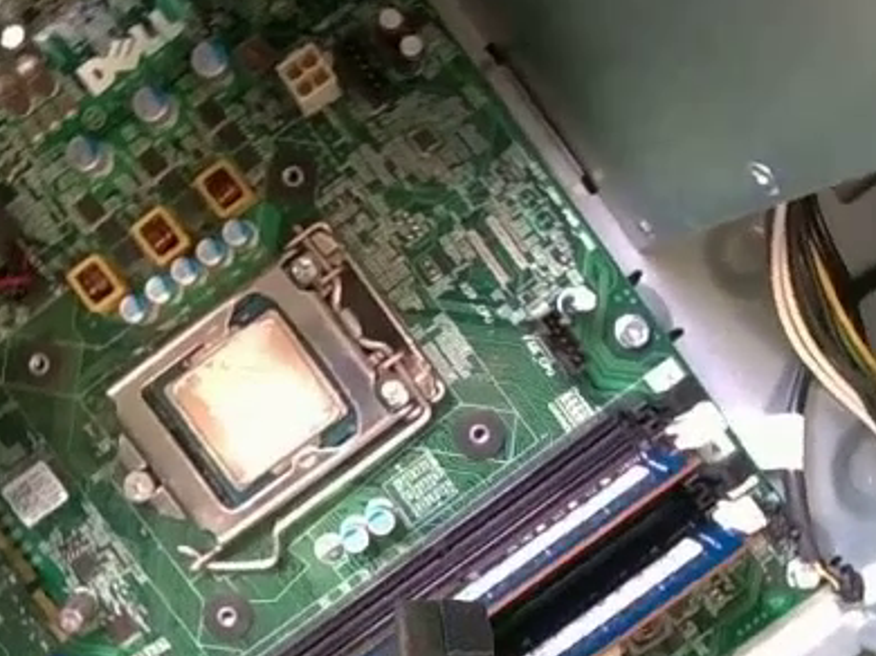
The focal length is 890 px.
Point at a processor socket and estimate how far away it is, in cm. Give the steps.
Pixel: (302, 383)
Endpoints: (153, 504), (392, 314)
Apparent size = sqrt((392 - 153)^2 + (504 - 314)^2) = 305 px
True size ≈ 7.2 cm
Depth = focal length * true size / apparent size = 890 * 7.2 / 305 = 21.0 cm
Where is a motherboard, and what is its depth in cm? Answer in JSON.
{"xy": [201, 338], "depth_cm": 20.7}
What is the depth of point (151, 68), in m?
0.208
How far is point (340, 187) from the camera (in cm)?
20.9
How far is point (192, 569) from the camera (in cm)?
21.2
